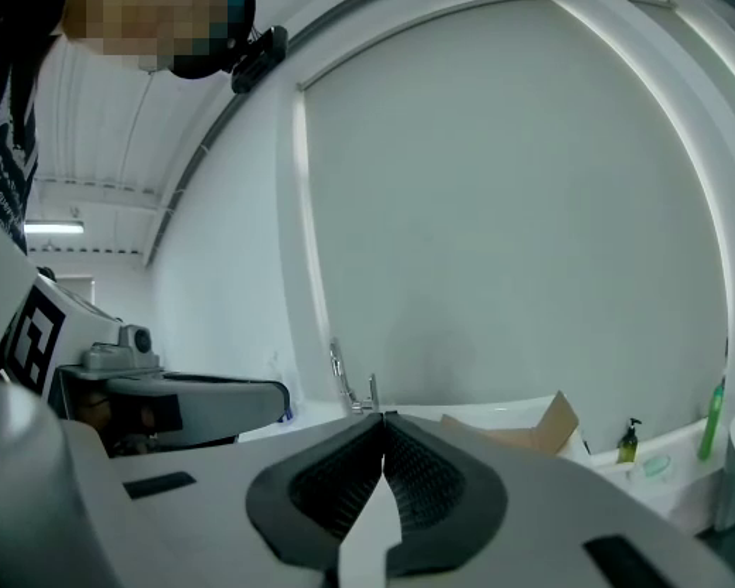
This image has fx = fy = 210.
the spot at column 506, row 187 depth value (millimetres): 549
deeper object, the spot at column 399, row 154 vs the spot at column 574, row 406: spot at column 399, row 154
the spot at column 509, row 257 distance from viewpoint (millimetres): 553
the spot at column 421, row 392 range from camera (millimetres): 685
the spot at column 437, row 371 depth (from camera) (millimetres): 660
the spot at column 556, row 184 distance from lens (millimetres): 468
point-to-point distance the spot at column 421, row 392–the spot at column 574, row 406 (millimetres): 510
